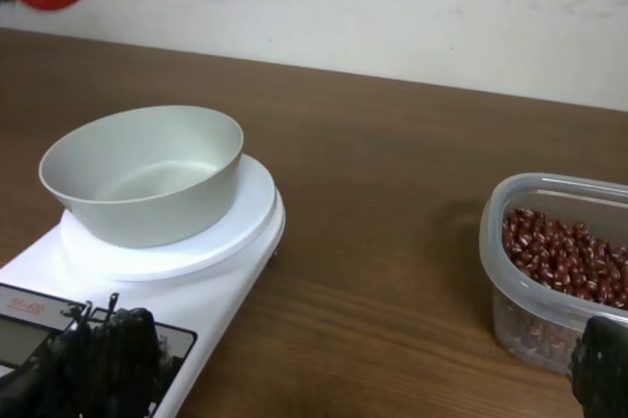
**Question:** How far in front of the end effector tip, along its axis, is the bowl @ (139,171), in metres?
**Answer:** 0.229 m

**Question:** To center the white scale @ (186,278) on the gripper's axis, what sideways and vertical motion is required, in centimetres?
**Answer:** 11.8 cm to the left, then 10.1 cm down

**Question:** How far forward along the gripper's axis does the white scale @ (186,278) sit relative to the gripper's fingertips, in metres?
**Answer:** 0.148 m

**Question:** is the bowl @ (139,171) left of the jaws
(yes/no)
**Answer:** Yes

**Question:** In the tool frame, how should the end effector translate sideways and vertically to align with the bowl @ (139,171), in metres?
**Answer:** 0.179 m to the left, then 0.064 m down

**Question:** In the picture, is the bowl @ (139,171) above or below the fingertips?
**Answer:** Above

